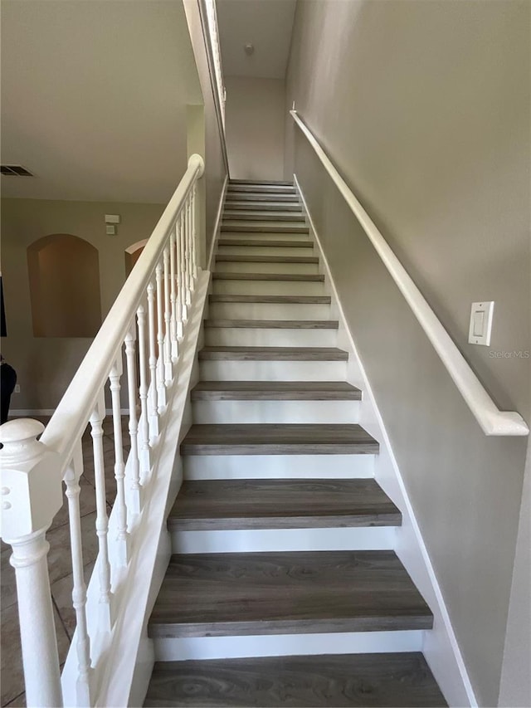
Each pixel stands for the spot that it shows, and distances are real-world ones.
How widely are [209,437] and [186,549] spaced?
0.43 meters

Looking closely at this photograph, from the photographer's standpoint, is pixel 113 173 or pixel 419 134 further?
pixel 113 173

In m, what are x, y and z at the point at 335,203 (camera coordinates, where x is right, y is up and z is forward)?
(0.48, 1.02, 2.37)

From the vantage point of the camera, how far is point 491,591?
0.83m

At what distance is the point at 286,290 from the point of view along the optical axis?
2611 mm

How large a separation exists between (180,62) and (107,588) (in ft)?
7.42

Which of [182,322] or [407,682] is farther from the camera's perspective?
[182,322]

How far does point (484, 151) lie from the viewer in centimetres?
86

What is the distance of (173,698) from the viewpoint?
949mm

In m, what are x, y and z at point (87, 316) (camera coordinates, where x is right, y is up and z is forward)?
(-2.74, 0.57, 5.37)

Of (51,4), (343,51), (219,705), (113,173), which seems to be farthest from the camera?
(113,173)

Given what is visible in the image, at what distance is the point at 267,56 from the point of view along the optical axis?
219 inches

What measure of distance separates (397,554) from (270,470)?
57cm

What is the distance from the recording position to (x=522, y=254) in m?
0.74

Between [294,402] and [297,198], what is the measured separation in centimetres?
312

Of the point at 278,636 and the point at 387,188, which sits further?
the point at 387,188

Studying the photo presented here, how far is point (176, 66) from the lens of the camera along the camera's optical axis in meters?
1.81

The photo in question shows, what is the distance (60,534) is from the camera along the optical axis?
83.4 inches

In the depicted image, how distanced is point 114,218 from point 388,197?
12.4 ft

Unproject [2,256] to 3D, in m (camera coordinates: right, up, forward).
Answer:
(-3.22, 1.20, 4.27)

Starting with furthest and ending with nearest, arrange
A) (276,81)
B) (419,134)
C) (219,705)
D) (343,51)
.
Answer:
(276,81)
(343,51)
(419,134)
(219,705)

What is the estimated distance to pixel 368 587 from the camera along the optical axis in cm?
116

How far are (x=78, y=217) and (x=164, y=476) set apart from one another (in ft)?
13.5
